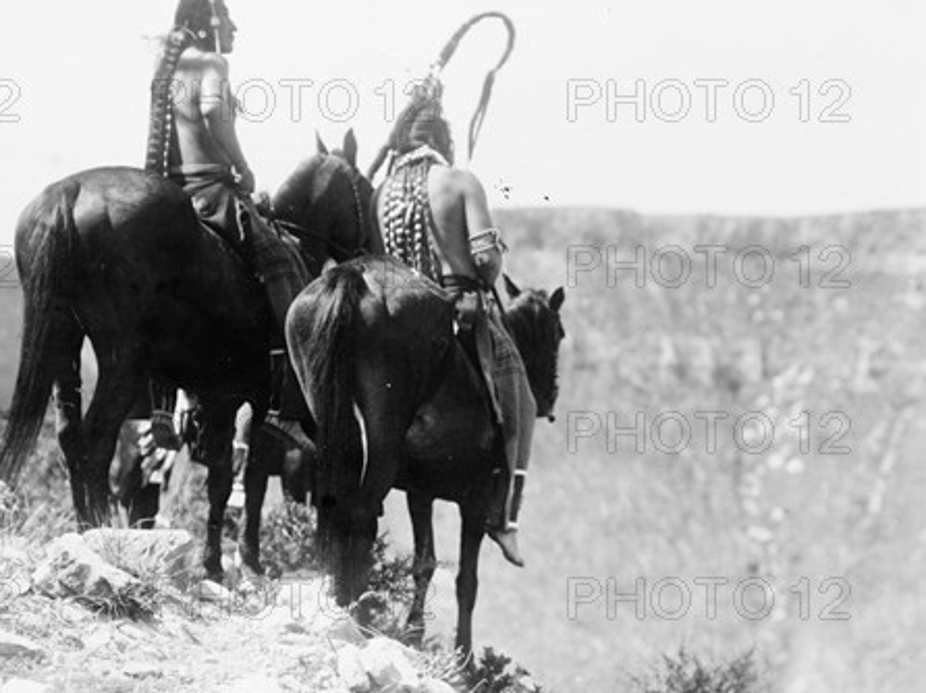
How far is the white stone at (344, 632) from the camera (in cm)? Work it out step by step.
Edge pixels: (325, 628), (368, 637)
Actual span ≈ 21.5 cm
Span in pixels = sqrt((368 - 325)^2 + (637 - 628)^2) = 44 px
Focal length ≈ 1960 px
Depth = focal length * actual span / span in pixels = 1960 * 21.5 / 44 = 957.7 cm
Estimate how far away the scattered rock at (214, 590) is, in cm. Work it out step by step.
Edge pixels: (195, 586), (233, 599)
Actual span ≈ 21.1 cm
Span in pixels = sqrt((233 - 195)^2 + (599 - 586)^2) = 40 px
Depth = focal length * actual span / span in pixels = 1960 * 21.1 / 40 = 1033.9 cm
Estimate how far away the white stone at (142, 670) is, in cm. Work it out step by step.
Edge pixels: (121, 670), (162, 670)
Actual span ≈ 17.9 cm
Span in pixels = 162 - 121 = 41 px
Depth = focal length * actual span / span in pixels = 1960 * 17.9 / 41 = 855.7 cm
